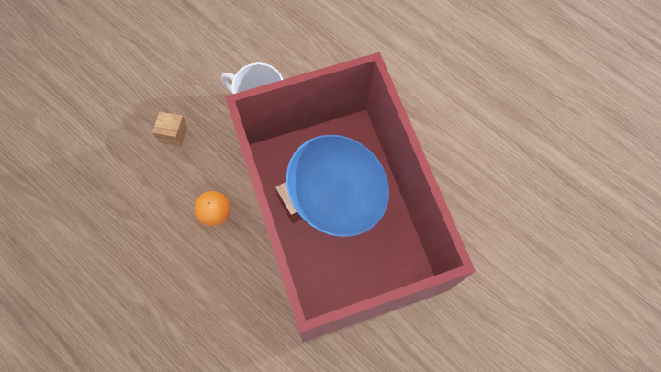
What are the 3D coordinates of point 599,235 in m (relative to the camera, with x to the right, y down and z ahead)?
(0.476, 0.088, 0.961)

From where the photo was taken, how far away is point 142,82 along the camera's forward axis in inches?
41.21

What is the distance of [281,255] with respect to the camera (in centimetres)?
76.2

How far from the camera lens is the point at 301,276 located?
0.921m

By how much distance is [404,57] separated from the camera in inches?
42.51

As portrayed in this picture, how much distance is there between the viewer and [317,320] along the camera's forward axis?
28.85 inches

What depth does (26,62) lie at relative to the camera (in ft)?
3.466

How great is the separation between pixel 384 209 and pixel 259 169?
0.817 ft

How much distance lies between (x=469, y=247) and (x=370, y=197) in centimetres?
19.8

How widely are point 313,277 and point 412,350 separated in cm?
20.2

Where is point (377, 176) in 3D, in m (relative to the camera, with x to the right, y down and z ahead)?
(0.080, -0.016, 0.922)

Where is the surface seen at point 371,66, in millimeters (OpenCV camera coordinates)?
(67, -196, 891)

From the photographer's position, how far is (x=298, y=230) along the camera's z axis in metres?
0.949

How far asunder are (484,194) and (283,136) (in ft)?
1.258

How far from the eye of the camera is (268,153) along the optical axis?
0.998 meters

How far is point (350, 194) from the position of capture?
927 millimetres

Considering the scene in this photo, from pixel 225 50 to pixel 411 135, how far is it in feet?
1.492

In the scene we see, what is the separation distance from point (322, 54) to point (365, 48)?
0.088 meters
